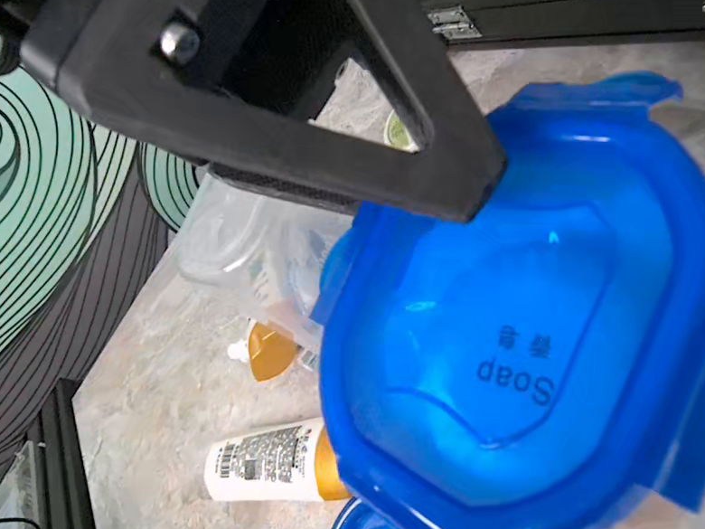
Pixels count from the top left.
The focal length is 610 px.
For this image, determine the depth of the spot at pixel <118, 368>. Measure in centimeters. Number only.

57.9

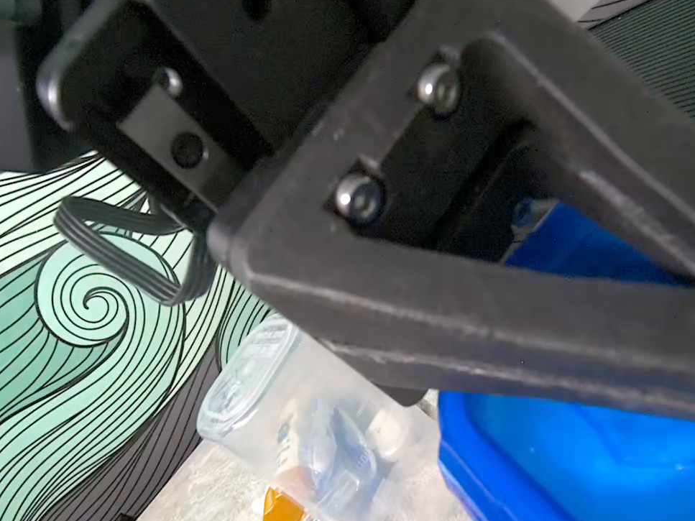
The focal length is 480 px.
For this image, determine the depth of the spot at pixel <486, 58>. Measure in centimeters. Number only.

8.3

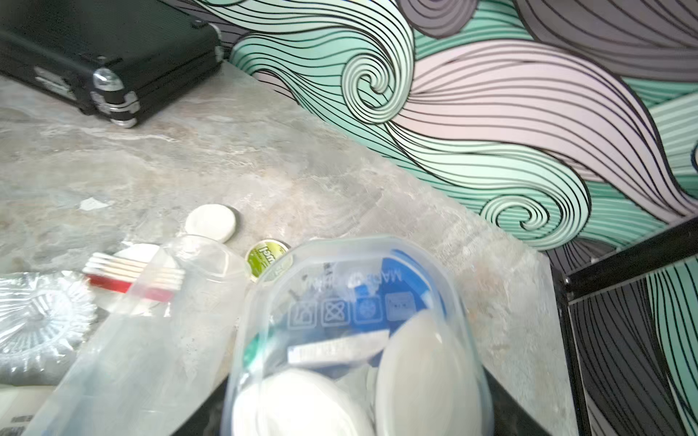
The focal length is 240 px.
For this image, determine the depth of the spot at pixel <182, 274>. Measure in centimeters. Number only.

23.4

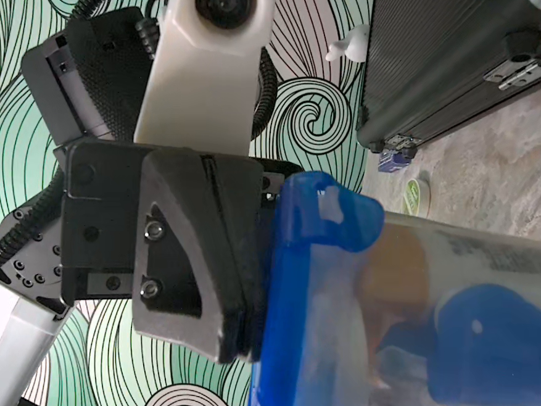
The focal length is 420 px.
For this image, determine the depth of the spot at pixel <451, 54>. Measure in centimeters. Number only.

23.1

